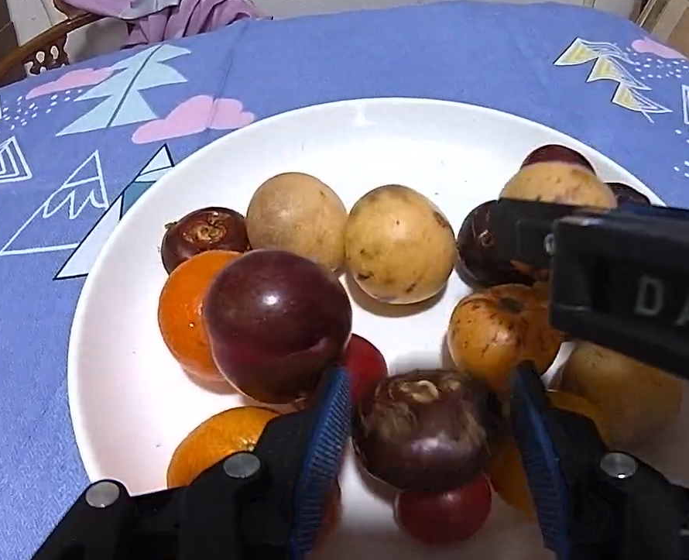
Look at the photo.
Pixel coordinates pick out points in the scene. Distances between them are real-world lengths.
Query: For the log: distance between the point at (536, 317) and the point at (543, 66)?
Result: Best guess: 30.2 centimetres.
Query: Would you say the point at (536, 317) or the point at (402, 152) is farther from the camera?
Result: I think the point at (402, 152).
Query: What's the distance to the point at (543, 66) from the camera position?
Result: The depth is 35.1 centimetres.
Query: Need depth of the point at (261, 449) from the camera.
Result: Close to 9.1 centimetres.
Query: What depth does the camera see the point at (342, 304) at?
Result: Close to 12.2 centimetres.
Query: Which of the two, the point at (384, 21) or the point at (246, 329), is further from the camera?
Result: The point at (384, 21) is the more distant one.
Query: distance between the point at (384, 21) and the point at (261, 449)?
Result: approx 41.7 centimetres
